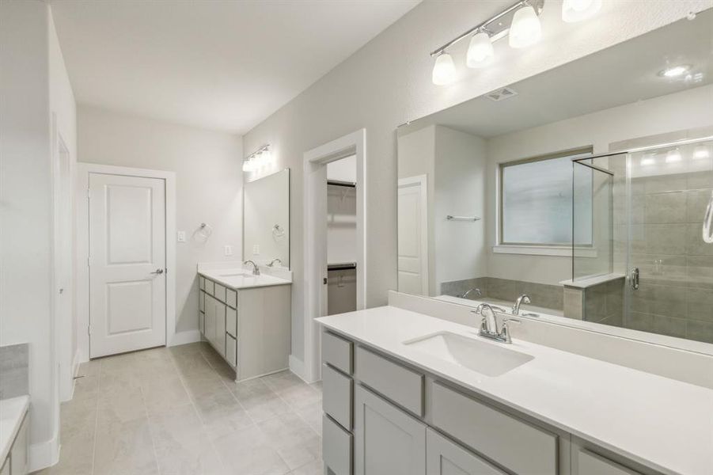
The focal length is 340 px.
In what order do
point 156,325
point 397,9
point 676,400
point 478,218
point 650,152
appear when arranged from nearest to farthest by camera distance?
point 676,400, point 650,152, point 478,218, point 397,9, point 156,325

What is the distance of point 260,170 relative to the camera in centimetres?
392

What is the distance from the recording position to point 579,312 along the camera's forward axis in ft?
4.24

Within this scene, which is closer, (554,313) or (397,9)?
(554,313)

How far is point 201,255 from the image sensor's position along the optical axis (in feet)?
13.5

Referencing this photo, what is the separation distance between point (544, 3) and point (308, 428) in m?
2.63

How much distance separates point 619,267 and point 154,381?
3.47 meters

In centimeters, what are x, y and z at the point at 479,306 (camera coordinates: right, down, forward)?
(55, 31, 152)

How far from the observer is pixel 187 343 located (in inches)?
158

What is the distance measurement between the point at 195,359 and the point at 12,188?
2.27 metres

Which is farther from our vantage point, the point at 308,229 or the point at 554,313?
the point at 308,229

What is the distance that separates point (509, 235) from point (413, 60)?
116 cm

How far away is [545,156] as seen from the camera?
55.4 inches

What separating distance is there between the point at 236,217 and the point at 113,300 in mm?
1595

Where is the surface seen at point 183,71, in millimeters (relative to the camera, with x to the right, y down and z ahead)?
(-1392, -1338, 2725)

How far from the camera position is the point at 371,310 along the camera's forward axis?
2.01m

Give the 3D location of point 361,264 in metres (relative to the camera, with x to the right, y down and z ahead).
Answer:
(0.03, 0.19, 2.36)

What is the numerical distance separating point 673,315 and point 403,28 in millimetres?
1920

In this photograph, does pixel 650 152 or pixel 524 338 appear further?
pixel 524 338

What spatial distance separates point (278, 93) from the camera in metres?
3.12

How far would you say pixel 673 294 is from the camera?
1.08 metres

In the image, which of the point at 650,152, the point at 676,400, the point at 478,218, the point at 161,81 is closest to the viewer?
the point at 676,400

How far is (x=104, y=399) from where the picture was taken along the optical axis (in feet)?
8.81
